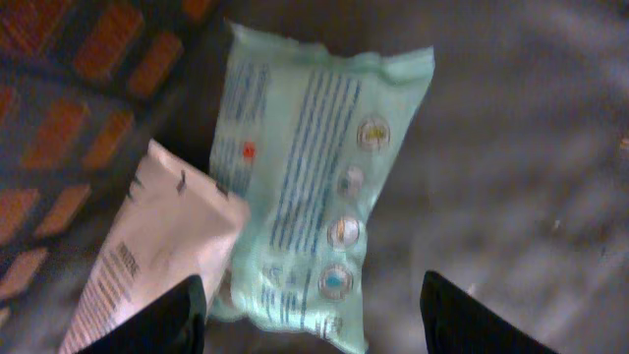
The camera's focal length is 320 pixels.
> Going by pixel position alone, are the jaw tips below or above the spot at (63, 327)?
above
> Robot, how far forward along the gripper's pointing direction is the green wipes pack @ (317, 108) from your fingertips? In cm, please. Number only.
3.7
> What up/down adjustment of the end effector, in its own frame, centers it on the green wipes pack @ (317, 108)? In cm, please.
up by 4.6
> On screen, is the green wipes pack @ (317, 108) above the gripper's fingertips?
yes
